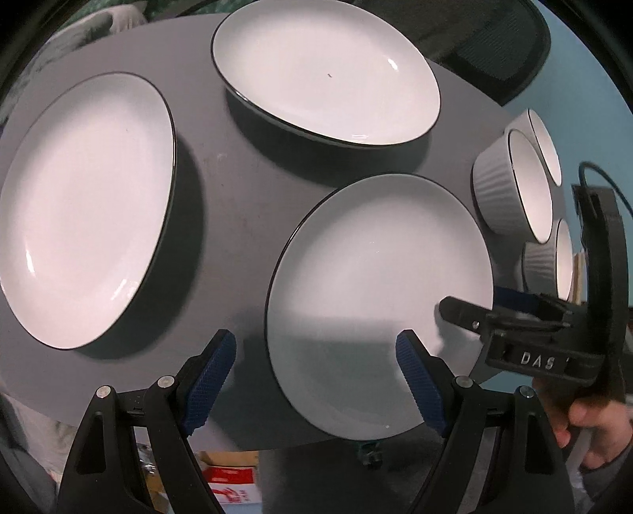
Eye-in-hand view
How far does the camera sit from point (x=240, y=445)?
roughly 5.3 inches
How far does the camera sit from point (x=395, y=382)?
roughly 5.9 inches
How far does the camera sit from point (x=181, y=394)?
roughly 2.6 inches
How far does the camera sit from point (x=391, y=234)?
roughly 5.7 inches
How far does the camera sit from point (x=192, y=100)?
roughly 4.8 inches
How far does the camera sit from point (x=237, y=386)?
roughly 5.3 inches
